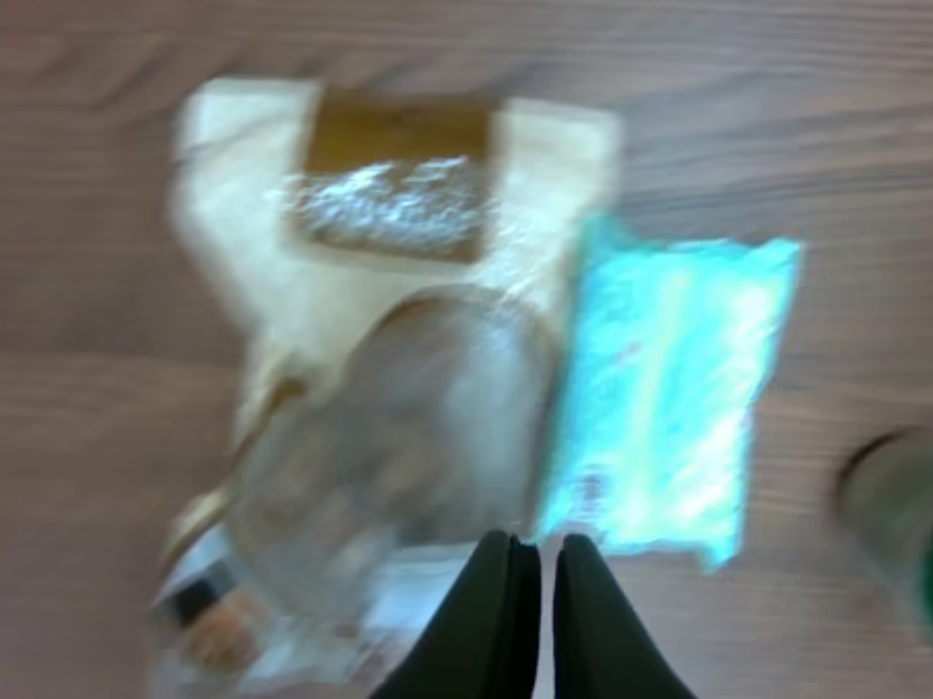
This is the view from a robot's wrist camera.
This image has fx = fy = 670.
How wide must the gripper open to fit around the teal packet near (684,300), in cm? 6.9 centimeters
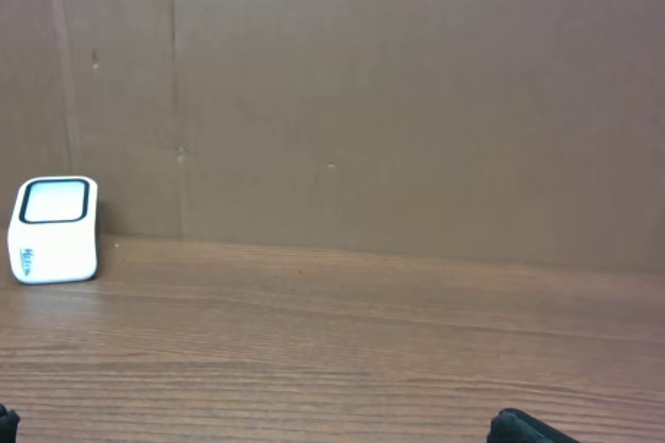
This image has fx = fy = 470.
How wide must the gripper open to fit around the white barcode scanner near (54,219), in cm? 9.0 centimeters
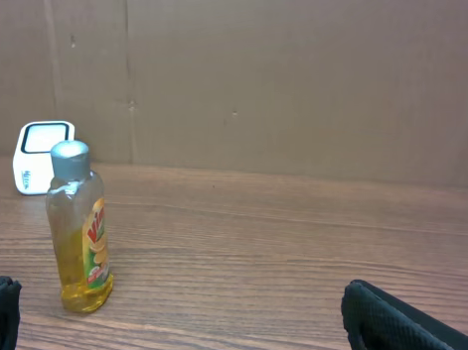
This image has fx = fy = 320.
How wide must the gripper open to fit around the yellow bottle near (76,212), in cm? 4.6 centimeters
